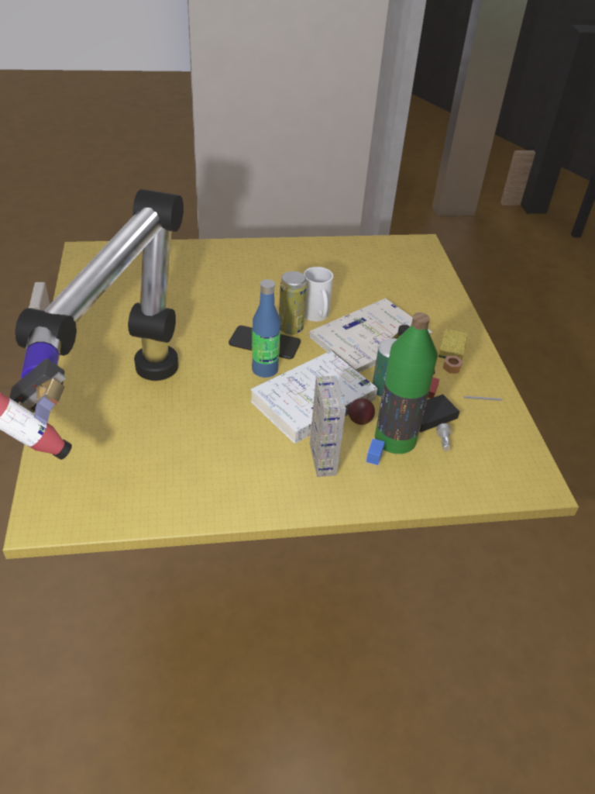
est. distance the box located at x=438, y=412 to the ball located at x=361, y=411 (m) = 0.2
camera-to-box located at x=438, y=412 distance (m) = 1.5
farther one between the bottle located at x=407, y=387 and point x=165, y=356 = point x=165, y=356
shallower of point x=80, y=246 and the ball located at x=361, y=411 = ball located at x=361, y=411
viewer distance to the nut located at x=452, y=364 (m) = 1.6
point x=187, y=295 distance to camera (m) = 1.8
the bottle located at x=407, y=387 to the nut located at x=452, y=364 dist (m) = 0.3
